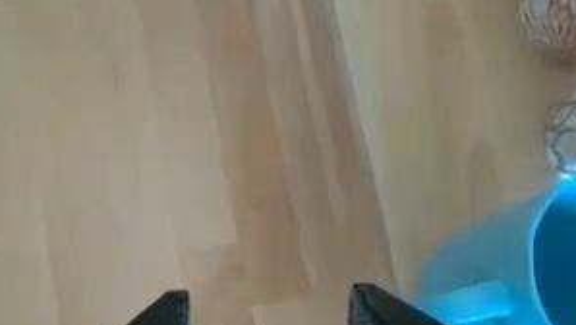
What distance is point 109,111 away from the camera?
18.72 inches

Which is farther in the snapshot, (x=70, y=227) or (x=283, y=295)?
(x=283, y=295)

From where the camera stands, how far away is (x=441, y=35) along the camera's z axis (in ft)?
1.334

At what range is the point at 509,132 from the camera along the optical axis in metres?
0.401

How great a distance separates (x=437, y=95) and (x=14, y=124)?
0.965ft

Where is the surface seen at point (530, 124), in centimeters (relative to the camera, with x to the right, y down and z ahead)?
(14.5, -2.1, 40.7)

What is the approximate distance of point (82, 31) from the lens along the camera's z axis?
489 millimetres

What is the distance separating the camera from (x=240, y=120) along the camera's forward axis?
50.9 cm

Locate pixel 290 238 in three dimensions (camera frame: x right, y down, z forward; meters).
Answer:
(0.001, 0.060, 0.491)

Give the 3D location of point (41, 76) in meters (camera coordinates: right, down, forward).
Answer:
(-0.188, -0.066, 0.466)

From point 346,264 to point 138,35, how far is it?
0.804 feet

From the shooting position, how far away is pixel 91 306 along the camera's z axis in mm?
425

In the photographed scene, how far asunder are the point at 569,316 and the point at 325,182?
227 millimetres

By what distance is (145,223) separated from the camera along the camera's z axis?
1.500ft

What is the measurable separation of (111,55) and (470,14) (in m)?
0.261

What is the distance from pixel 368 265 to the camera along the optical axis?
0.505 m

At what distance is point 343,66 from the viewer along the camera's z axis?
38.2cm

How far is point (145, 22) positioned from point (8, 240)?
0.206 m

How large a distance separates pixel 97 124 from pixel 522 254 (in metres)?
0.322

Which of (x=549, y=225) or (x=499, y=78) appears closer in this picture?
(x=549, y=225)

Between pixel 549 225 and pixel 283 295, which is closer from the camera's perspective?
pixel 549 225

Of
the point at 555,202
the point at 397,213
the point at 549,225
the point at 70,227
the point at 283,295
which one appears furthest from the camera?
the point at 283,295

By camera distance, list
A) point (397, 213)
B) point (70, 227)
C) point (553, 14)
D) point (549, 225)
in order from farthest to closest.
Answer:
point (70, 227) → point (553, 14) → point (397, 213) → point (549, 225)
